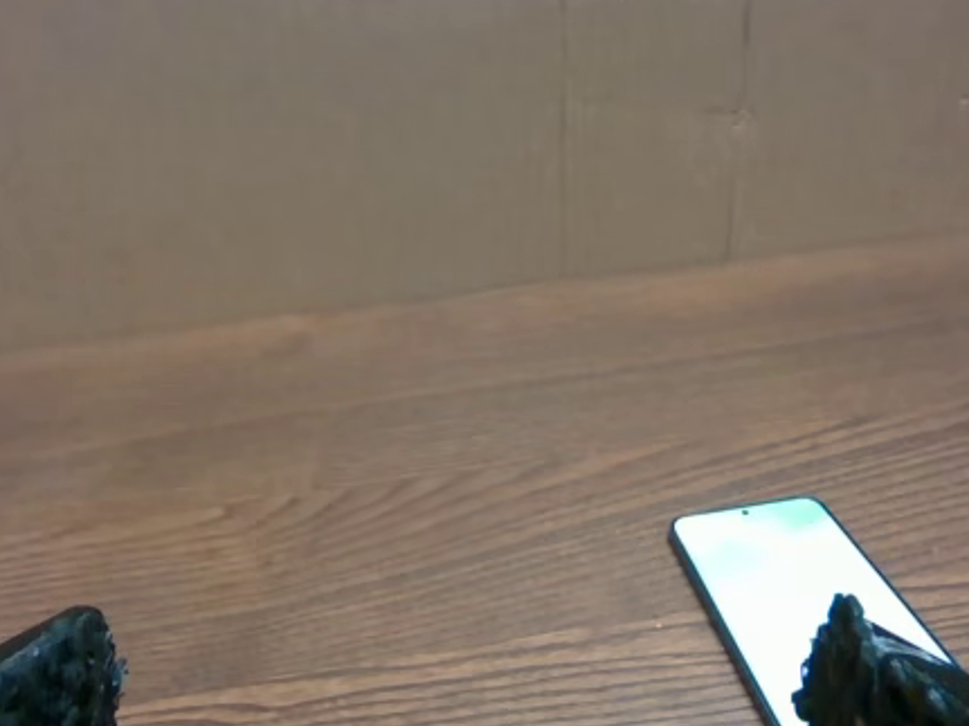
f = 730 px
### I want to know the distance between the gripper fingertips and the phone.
It's 26.4 centimeters.

